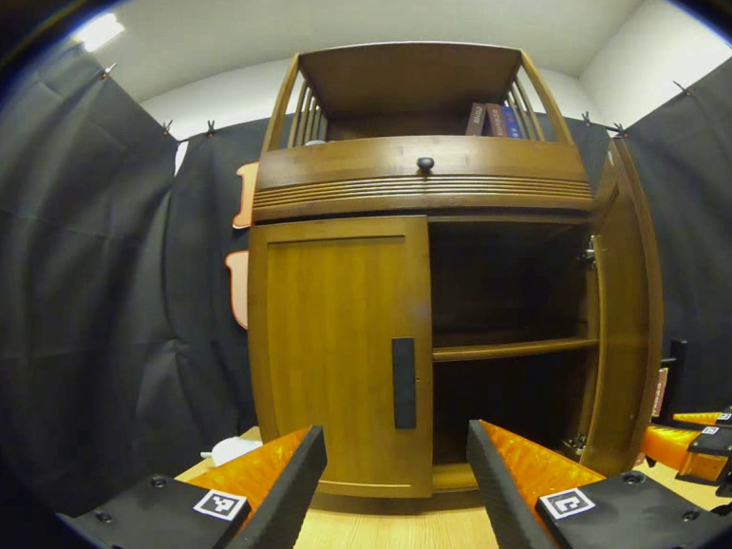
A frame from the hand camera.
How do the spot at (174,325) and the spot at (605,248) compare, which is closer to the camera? The spot at (605,248).
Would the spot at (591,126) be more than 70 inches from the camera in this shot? No.
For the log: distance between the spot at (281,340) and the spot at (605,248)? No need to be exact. 22 inches.
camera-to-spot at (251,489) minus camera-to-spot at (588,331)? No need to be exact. -14 inches.
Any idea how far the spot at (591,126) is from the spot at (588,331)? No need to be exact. 50 inches.
